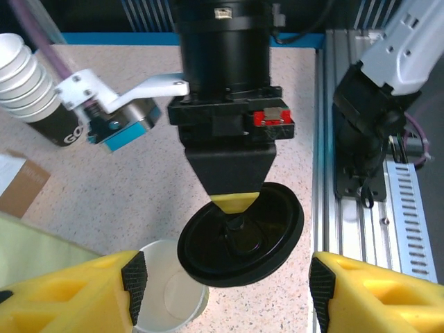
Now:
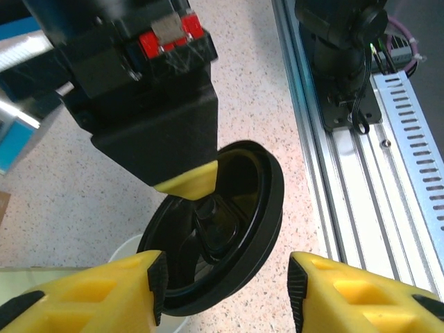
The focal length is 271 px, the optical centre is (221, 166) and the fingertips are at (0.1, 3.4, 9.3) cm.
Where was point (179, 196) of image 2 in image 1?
[219, 208]
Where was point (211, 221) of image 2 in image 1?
[238, 233]
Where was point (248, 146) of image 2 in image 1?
[281, 188]
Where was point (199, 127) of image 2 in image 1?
[257, 167]
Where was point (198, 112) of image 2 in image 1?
[260, 157]
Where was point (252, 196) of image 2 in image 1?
[270, 225]
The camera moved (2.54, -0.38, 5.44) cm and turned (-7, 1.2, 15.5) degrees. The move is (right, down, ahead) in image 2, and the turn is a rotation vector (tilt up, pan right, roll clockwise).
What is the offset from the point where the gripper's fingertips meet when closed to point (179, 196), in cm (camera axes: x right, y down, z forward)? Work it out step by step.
Same point in image 1: (219, 208)
Lens distortion: small
Corrected for the turn = (219, 208) rotated by (7, -1.2, -15.5) degrees = (220, 175)
Disparity in x = 220 - 179 = 41 px
Pixels from centre = 220 - 221 = -1 px
Depth = (focal length * move right - pixels from centre * move ahead) / disparity = (271 * 2.54 - (-1) * 5.44) / 41 = (688.34 - (-5.44)) / 41 = 693.78 / 41 = 16.9 cm
Right of the camera = (x - centre x) * depth / focal length = (179 - 221) * 16.9 / 271 = -2.6 cm
Down from the camera = (y - centre y) * depth / focal length = (196 - 166) * 16.9 / 271 = 1.9 cm
Offset = (right, down, depth) - fingertips = (-2.6, 1.9, 16.9) - (0.1, 3.4, 9.3) = (-2.7, -1.5, 7.6) cm
Between the fingers? no
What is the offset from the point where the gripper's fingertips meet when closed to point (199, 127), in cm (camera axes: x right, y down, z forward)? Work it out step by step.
Same point in image 1: (257, 167)
Lens distortion: small
Corrected for the turn = (257, 167) rotated by (7, -1.2, -15.5) degrees = (246, 125)
Disparity in x = 246 - 199 = 47 px
Pixels from centre = 246 - 221 = 25 px
Depth = (focal length * move right - pixels from centre * move ahead) / disparity = (271 * 2.54 - 25 * 5.44) / 47 = (688.34 - 136) / 47 = 552.34 / 47 = 11.8 cm
Right of the camera = (x - centre x) * depth / focal length = (199 - 221) * 11.8 / 271 = -1.0 cm
Down from the camera = (y - centre y) * depth / focal length = (127 - 166) * 11.8 / 271 = -1.7 cm
Offset = (right, down, depth) - fingertips = (-1.0, -1.7, 11.8) - (0.1, 3.4, 9.3) = (-1.1, -5.1, 2.5) cm
Between the fingers? no
